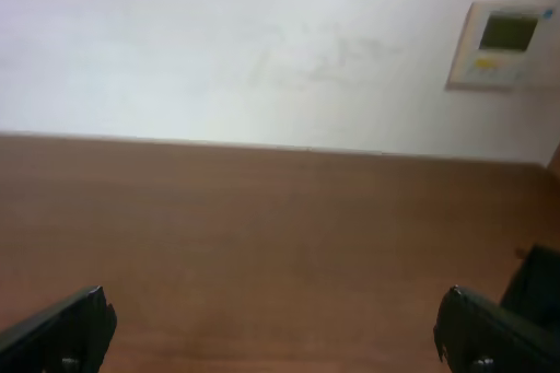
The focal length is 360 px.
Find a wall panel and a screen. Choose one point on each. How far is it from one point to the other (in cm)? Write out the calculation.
Wall panel: at (504, 72), depth ≈ 58.7 cm
Screen: at (508, 31), depth ≈ 55.3 cm
Offset in the image plane ≈ 5.8 cm
Depth offset = 58.7 - 55.3 = 3.4 cm
Distance = √(offset in the image plane² + depth offset²) = √(5.8² + 3.4²) = 6.7 cm
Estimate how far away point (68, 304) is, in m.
0.08
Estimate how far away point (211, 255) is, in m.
0.38
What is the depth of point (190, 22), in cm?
53.3
